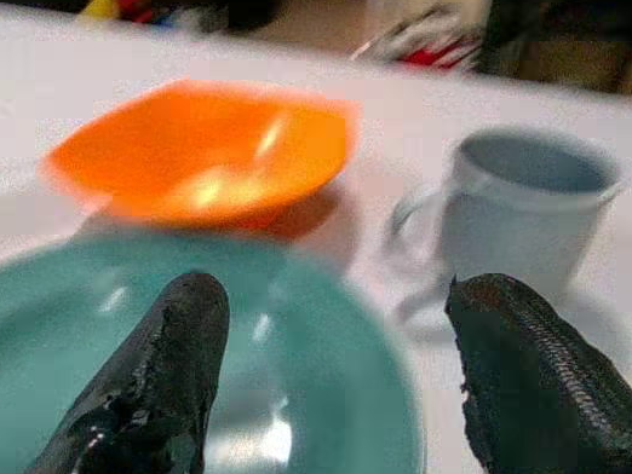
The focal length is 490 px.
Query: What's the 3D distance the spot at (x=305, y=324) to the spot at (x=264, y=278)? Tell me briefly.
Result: Roughly 35 mm.
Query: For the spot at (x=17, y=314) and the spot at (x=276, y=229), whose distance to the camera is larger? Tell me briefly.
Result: the spot at (x=276, y=229)
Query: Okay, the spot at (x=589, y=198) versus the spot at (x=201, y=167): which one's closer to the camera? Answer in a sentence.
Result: That would be the spot at (x=589, y=198).
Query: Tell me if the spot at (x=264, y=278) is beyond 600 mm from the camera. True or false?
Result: false
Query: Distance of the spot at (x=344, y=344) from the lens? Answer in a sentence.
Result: The spot at (x=344, y=344) sits about 206 mm away.
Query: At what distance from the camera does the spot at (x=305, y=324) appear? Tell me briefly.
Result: 220 mm, roughly.
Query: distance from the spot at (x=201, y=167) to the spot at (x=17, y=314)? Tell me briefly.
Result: Approximately 177 mm.
